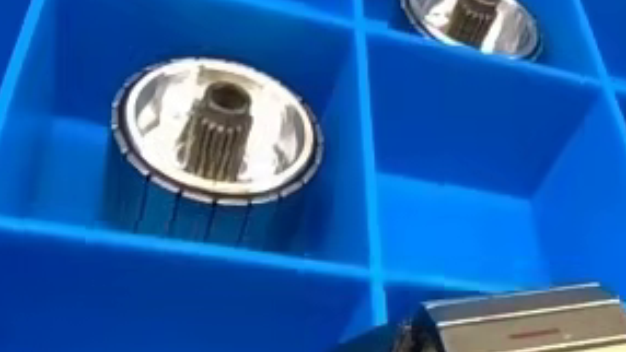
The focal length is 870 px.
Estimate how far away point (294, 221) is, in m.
0.15
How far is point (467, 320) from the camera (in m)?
0.09
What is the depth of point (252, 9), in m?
0.15
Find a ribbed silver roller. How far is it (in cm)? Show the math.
Location: (213, 143)
Edge pixels: (113, 137), (320, 163)
Apparent size = √((320 - 113)² + (163 - 137)²) = 209 px
Real size ≈ 3.3 cm
Depth = focal length × real size / apparent size = 870 × 3.3 / 209 = 13.7 cm
